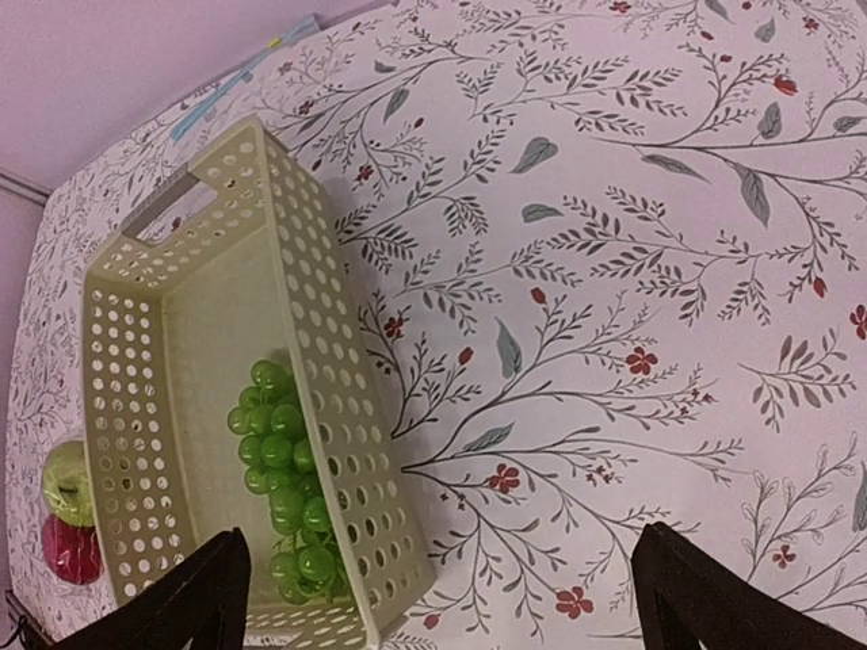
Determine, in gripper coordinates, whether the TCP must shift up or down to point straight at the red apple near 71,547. down
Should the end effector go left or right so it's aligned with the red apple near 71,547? left
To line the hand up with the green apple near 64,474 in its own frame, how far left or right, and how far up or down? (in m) 0.312 m to the left and 0.150 m down
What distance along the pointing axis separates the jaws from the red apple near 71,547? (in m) 0.115 m
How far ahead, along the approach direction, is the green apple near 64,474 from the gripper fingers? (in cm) 14.4 cm
